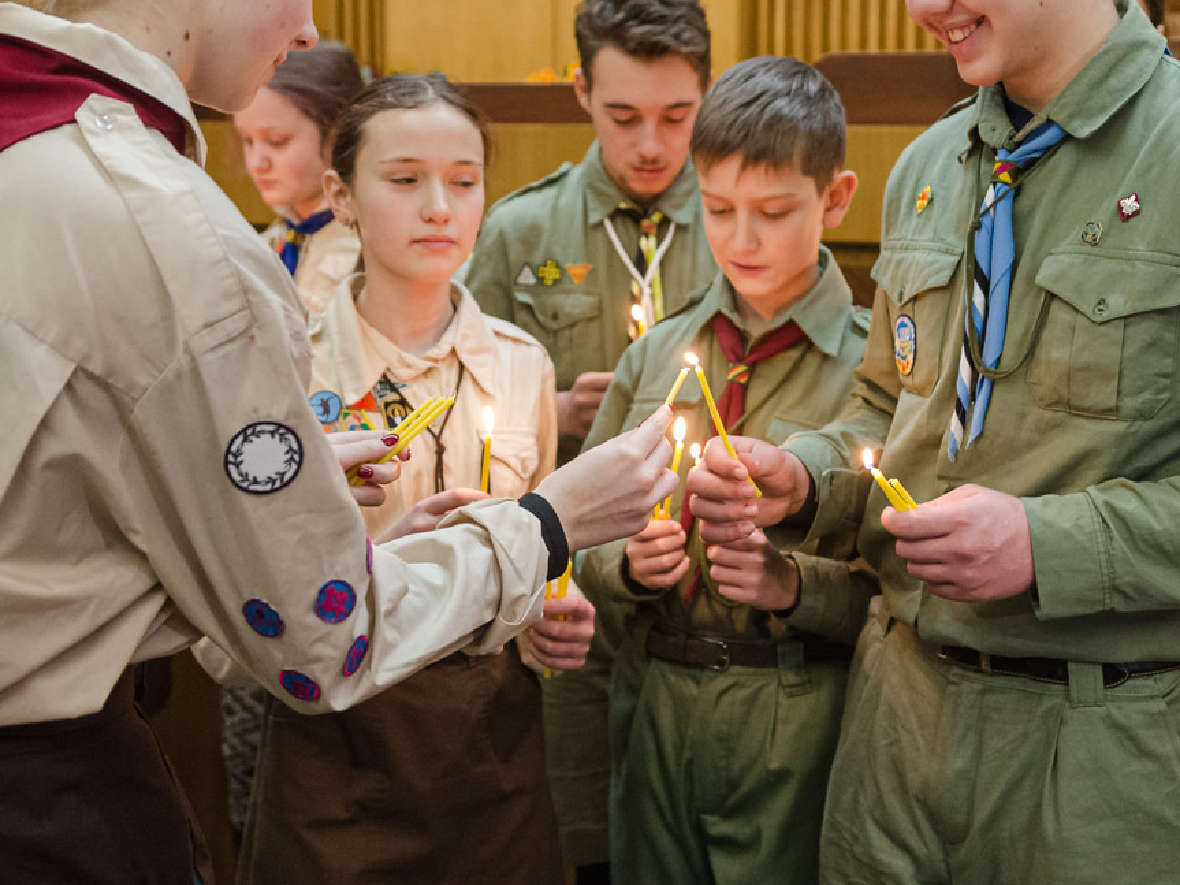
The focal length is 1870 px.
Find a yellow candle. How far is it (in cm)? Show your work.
Position in the image: (717, 416)
Endpoints: (688, 354), (758, 494)
Apparent size = sqrt((758 - 688)^2 + (494 - 354)^2) = 157 px
Actual size: about 14.1 cm
Depth = focal length * actual size / apparent size = 1870 * 14.1 / 157 = 167.9 cm
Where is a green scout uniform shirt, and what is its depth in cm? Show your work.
Position in the image: (1128, 363)
Endpoints: (1098, 658), (1160, 37)
Apparent size = sqrt((1160 - 1098)^2 + (658 - 37)^2) = 624 px
Actual size: about 52.1 cm
Depth = focal length * actual size / apparent size = 1870 * 52.1 / 624 = 156.1 cm
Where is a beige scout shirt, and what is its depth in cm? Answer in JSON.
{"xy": [136, 437], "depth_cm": 127.1}
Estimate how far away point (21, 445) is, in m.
1.239
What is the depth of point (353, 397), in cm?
201.3
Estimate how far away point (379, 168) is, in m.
2.077
